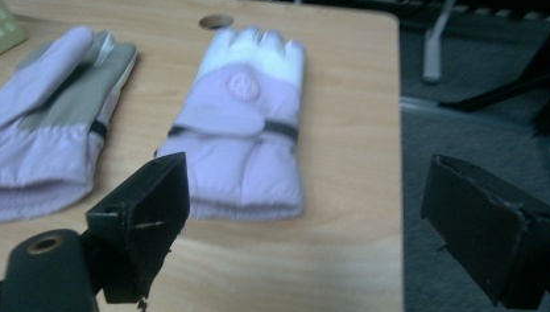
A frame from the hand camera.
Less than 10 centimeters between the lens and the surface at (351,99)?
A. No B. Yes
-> A
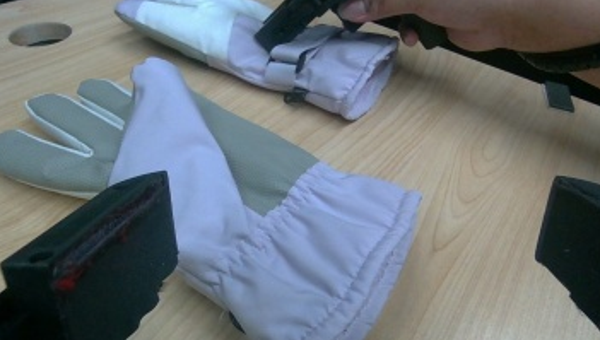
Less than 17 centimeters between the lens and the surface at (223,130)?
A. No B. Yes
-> A
